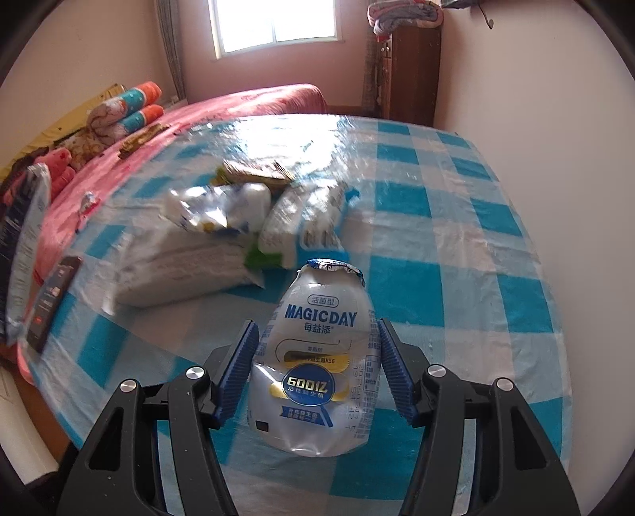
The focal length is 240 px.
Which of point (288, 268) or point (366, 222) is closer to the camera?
point (288, 268)

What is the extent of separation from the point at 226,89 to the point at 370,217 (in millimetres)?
3063

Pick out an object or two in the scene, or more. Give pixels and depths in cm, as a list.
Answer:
- table (457,246): 18.8 cm
- crumpled MAGICDAY yoghurt bottle (318,357): 9.7 cm

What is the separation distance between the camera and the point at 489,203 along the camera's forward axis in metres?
0.228

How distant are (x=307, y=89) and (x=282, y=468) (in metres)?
1.699

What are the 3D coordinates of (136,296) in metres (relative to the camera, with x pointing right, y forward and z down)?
(-0.137, 0.144, 0.025)

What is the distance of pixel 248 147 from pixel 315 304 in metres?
0.319

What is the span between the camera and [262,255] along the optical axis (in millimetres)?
169

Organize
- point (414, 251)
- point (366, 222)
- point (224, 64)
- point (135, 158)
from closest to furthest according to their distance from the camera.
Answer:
1. point (414, 251)
2. point (366, 222)
3. point (135, 158)
4. point (224, 64)

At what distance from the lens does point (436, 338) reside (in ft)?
0.453

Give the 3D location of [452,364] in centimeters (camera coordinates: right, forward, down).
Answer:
(8.2, 12.6, 6.3)

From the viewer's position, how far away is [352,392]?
0.284ft

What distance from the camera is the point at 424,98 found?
3.933 feet

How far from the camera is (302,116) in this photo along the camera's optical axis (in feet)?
1.391

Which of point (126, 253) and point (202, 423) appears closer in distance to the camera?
point (202, 423)

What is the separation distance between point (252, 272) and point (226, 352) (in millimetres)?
85

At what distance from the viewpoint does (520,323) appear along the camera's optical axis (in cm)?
13.6

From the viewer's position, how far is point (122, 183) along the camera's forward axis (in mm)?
312
